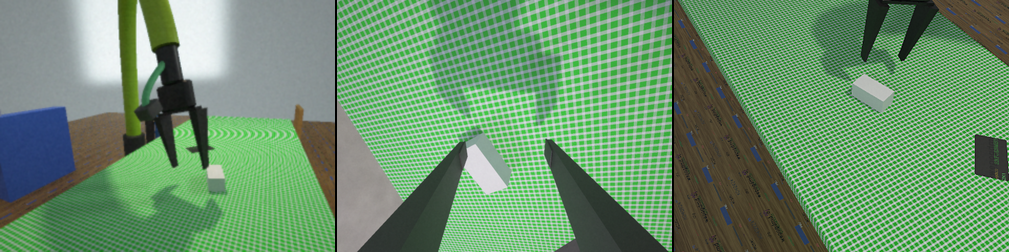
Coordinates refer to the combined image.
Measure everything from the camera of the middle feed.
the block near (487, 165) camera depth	18 centimetres.
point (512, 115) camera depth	18 centimetres.
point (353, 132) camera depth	49 centimetres.
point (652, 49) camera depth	13 centimetres.
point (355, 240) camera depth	46 centimetres.
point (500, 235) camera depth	28 centimetres.
